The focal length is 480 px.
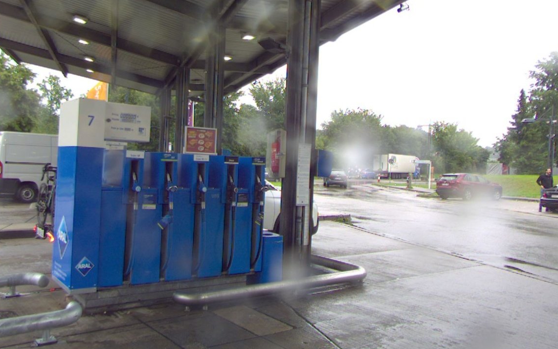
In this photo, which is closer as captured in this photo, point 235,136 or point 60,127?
point 60,127

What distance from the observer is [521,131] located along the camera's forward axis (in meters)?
49.0

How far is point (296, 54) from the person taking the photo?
649 cm

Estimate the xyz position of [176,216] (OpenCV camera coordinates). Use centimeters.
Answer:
(-111, 44, 510)

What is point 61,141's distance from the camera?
14.6 ft

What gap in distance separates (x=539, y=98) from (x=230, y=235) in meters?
52.9

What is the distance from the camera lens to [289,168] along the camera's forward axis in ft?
21.4

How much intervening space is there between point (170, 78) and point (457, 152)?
233 ft

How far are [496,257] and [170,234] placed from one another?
19.7ft

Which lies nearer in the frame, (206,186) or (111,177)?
(111,177)

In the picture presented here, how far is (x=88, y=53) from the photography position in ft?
63.5

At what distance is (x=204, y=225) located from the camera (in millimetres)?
5334

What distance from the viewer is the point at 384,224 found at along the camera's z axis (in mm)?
12917

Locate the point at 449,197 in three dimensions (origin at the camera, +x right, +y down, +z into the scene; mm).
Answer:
(9631, 1223, 29264)

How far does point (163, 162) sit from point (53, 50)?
16915 millimetres

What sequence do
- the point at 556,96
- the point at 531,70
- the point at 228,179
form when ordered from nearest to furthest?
the point at 228,179 < the point at 556,96 < the point at 531,70

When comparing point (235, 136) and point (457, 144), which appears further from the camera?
point (457, 144)

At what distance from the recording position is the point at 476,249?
9401 mm

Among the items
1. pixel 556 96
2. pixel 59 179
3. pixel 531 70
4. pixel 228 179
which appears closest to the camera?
pixel 59 179

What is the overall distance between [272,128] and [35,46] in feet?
55.1

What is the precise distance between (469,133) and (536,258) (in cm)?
7724

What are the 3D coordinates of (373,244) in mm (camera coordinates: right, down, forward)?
(1709, 1238, 9259)

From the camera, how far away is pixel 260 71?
2130 centimetres
